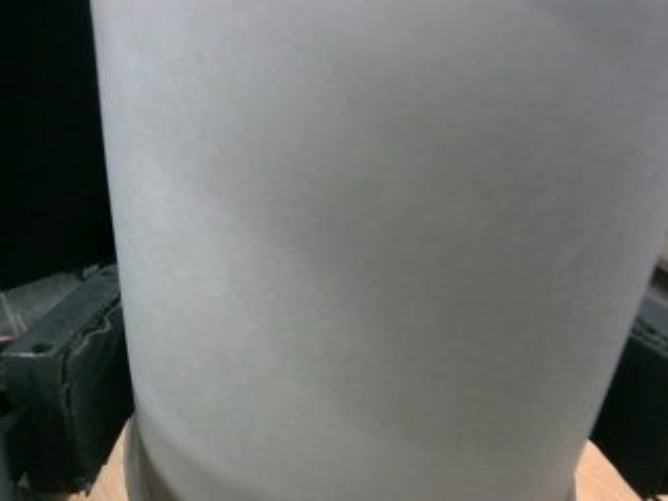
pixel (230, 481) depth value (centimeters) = 6.1
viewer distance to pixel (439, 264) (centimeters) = 4.5
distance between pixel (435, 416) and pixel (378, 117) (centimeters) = 3.4
